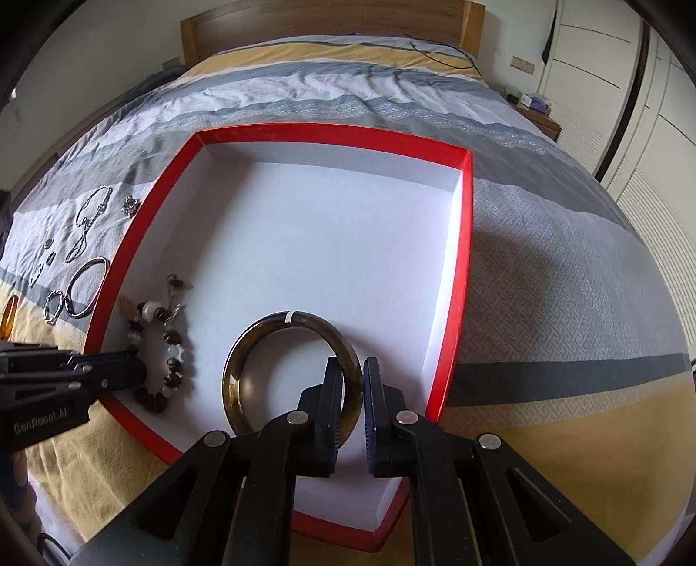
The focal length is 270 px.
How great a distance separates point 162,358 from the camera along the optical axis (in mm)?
131

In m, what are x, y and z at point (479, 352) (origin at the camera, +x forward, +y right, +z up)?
(0.133, 0.068, -0.030)

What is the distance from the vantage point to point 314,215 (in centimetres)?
17.6

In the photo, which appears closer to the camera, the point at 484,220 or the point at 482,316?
the point at 482,316

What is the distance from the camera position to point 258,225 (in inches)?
6.88

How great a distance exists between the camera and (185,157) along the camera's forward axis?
170 millimetres

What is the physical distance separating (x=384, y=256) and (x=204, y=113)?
0.496m

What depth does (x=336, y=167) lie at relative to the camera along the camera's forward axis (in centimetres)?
19.4

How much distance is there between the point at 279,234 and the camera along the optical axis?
17.1 centimetres

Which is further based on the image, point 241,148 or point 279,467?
point 241,148

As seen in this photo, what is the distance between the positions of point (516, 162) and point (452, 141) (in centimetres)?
8.9

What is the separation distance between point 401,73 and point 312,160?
0.784 meters

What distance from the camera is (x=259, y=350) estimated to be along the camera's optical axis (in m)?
0.135

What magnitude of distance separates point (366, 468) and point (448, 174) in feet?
0.614

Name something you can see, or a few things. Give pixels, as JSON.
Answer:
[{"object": "brown bangle", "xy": [240, 359]}]

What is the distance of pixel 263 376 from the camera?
129mm

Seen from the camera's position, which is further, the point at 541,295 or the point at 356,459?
the point at 541,295

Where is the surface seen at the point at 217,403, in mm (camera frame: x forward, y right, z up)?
(121, -72, -56)
